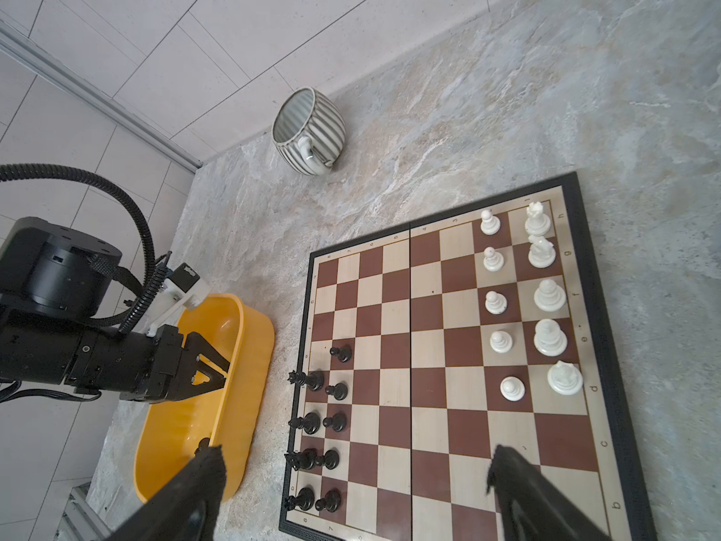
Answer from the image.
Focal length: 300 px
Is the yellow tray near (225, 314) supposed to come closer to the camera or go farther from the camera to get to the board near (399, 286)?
closer
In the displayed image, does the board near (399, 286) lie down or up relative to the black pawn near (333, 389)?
up
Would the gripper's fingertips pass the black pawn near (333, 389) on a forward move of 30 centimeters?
yes
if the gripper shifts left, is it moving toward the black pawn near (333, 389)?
yes
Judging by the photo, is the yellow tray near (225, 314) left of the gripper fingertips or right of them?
left
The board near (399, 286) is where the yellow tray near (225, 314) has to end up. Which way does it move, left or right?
right
